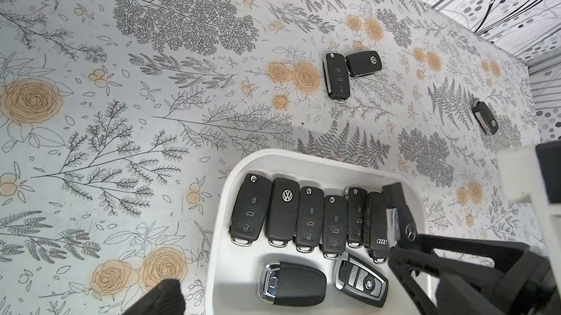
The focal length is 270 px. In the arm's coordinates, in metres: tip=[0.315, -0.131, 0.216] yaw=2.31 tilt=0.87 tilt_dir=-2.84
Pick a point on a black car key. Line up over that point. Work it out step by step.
Black car key: at (252, 202)
Where the gripper would land: (213, 247)
Error right in the picture ≈ 0.032 m
Error up in the picture ≈ 0.041 m
Picture right, in the arm's axes = (cos(yaw), sin(yaw)) = (cos(2.31), sin(2.31)) = (-0.674, 0.739)
Picture up, in the arm's axes = (-sin(yaw), cos(yaw)) = (-0.739, -0.674)
Move = error right × picture right + error up × picture up = 0.032 × (-0.674, 0.739) + 0.041 × (-0.739, -0.674) = (-0.052, -0.004) m
New position = tip + move = (0.315, -0.131) + (-0.052, -0.004) = (0.263, -0.135) m
Length of the move = √((-0.052)² + (-0.004)²) = 0.052 m
Already lined up (within 0.02 m)? 0.052 ≥ 0.02, so no
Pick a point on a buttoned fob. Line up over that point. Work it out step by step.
Buttoned fob: at (336, 207)
Where the gripper would land: (213, 247)
Error right in the picture ≈ 0.138 m
Error up in the picture ≈ 0.040 m
Picture right, in the arm's axes = (cos(yaw), sin(yaw)) = (cos(2.31), sin(2.31)) = (-0.674, 0.739)
Picture up, in the arm's axes = (-sin(yaw), cos(yaw)) = (-0.739, -0.674)
Move = error right × picture right + error up × picture up = 0.138 × (-0.674, 0.739) + 0.040 × (-0.739, -0.674) = (-0.123, 0.075) m
New position = tip + move = (0.315, -0.131) + (-0.123, 0.075) = (0.192, -0.056) m
Length of the move = √((-0.123)² + 0.075²) = 0.144 m
Already lined up (within 0.02 m)? 0.144 ≥ 0.02, so no
